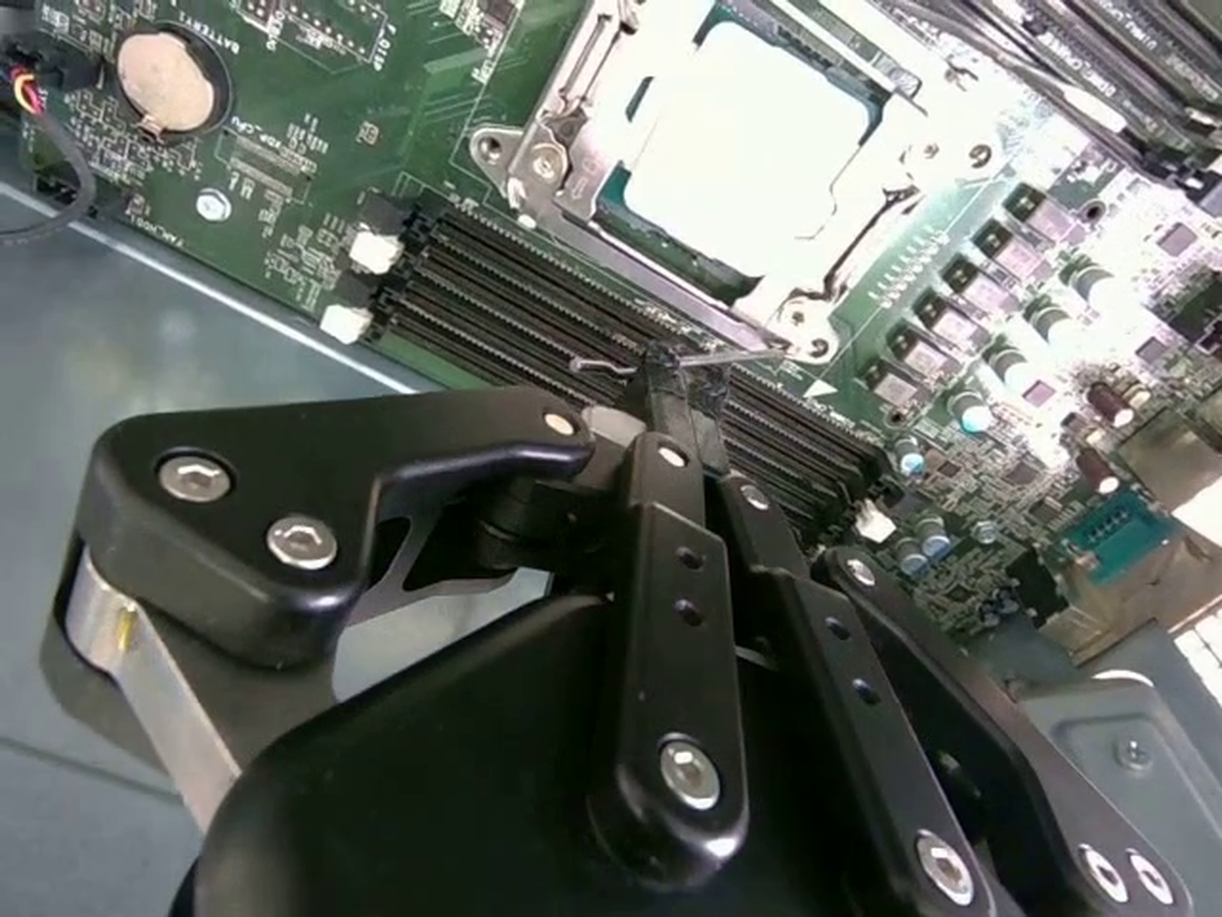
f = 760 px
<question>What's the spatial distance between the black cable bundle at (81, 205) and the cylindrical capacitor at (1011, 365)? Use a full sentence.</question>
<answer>distance from the black cable bundle at (81, 205) to the cylindrical capacitor at (1011, 365) is roughly 219 millimeters</answer>
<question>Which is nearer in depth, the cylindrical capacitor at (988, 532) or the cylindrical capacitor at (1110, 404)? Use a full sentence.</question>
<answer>Between the cylindrical capacitor at (1110, 404) and the cylindrical capacitor at (988, 532), the nearer to the camera turns out to be the cylindrical capacitor at (1110, 404).</answer>
